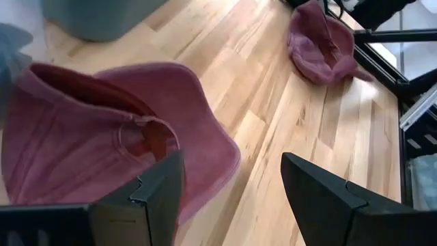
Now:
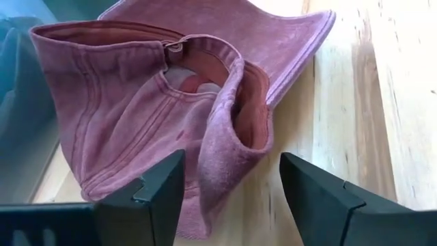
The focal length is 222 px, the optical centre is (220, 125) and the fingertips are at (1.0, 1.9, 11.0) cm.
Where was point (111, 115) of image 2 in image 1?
[61, 148]
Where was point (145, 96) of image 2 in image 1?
[98, 145]
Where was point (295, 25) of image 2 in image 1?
[220, 141]
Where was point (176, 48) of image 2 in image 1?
[140, 123]
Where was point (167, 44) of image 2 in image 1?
[136, 119]
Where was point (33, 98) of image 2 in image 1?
out of view
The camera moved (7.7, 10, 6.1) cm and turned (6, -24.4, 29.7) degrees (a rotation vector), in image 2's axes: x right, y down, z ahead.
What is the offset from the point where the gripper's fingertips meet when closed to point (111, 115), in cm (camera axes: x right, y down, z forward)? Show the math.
Match in image 1: (61, 148)
Lens distortion: small
Corrected for the turn = (61, 148) rotated by (-6, 24.4, -29.7) degrees = (202, 210)
Parallax in y = 210 - 115 = 95 px
Pixels from centre = 210 - 125 = 85 px
Depth = (focal length × move down - pixels from centre × move ahead) / parallax = (222 × 10 - 85 × 6.1) / 95 = (2220 - 518.5) / 95 = 1701.5 / 95 = 17.9 cm
Right of the camera = (x - centre x) × depth / focal length = (111 - 220) × 17.9 / 222 = -8.8 cm
Down from the camera = (y - centre y) × depth / focal length = (115 - 125) × 17.9 / 222 = -0.8 cm
Offset = (right, down, depth) - fingertips = (-8.8, -0.8, 17.9) - (1.0, 1.9, 11.0) = (-9.8, -2.7, 6.9) cm
Between the fingers? no
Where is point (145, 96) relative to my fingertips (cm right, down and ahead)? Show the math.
Match in image 1: (98, 145)
Lens distortion: small
Corrected for the turn = (98, 145) rotated by (-6, 24.4, -29.7) degrees = (226, 195)
Parallax in y = 195 - 96 = 99 px
Pixels from centre = 195 - 125 = 70 px
Depth = (focal length × move down - pixels from centre × move ahead) / parallax = (222 × 10 - 70 × 6.1) / 99 = (2220 - 427) / 99 = 1793 / 99 = 18.1 cm
Right of the camera = (x - centre x) × depth / focal length = (145 - 220) × 18.1 / 222 = -6.1 cm
Down from the camera = (y - centre y) × depth / focal length = (96 - 125) × 18.1 / 222 = -2.4 cm
Offset = (right, down, depth) - fingertips = (-6.1, -2.4, 18.1) - (1.0, 1.9, 11.0) = (-7.1, -4.3, 7.1) cm
Between the fingers? no
